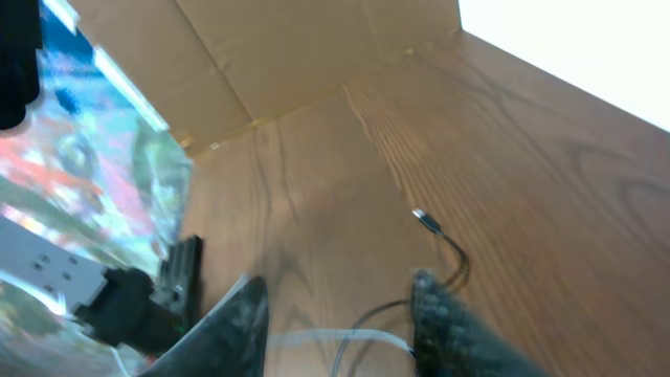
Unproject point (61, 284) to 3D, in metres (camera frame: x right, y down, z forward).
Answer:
(-0.305, 0.110, 0.379)

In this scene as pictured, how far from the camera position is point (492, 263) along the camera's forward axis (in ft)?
1.379

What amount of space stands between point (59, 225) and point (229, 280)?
0.803 m

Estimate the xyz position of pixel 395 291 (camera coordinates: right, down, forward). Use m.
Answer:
(0.083, 0.137, 0.444)

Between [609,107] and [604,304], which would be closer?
[604,304]

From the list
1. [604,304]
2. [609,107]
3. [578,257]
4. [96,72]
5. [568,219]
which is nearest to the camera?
[604,304]

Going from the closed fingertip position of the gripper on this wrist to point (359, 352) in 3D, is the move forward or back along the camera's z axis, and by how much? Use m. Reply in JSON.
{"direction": "forward", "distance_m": 0.314}

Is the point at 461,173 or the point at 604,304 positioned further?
the point at 461,173

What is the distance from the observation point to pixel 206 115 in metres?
0.909

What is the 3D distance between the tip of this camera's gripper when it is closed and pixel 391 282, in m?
0.382

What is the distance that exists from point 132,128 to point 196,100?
0.191 meters

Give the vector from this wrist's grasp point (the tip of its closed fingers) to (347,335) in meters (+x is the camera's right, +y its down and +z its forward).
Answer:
(0.019, 0.153, 0.334)

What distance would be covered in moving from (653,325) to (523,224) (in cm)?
15.5

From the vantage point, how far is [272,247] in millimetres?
589

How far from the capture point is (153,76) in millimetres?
824

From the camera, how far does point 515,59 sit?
695 millimetres

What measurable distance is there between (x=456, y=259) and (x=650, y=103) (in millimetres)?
341

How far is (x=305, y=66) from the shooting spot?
0.869 m

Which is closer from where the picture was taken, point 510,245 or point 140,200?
point 510,245

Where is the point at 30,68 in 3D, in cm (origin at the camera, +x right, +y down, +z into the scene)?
(-8.9, -3.5, 9.9)

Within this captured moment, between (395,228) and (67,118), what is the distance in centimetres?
86.7

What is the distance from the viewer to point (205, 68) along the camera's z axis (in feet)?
2.735

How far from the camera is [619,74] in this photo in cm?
48.4

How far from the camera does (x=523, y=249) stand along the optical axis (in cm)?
41.7

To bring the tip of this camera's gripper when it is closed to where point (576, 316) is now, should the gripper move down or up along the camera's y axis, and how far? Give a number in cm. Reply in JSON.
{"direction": "down", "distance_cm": 9.9}

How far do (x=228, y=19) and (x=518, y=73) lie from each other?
2.077 ft

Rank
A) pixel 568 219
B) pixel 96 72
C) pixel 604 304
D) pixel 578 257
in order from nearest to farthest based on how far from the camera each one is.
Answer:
pixel 604 304, pixel 578 257, pixel 568 219, pixel 96 72
